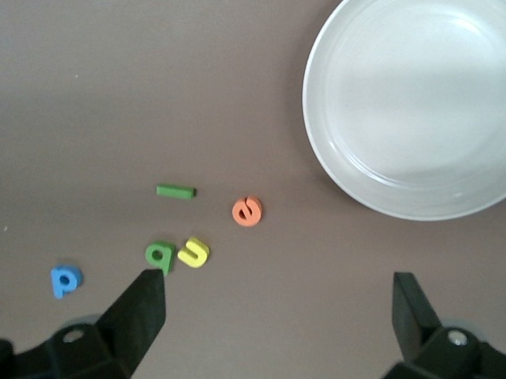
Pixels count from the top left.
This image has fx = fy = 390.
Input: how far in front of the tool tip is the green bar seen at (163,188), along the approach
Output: 17.9 cm
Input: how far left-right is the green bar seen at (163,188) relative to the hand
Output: left 11.5 cm
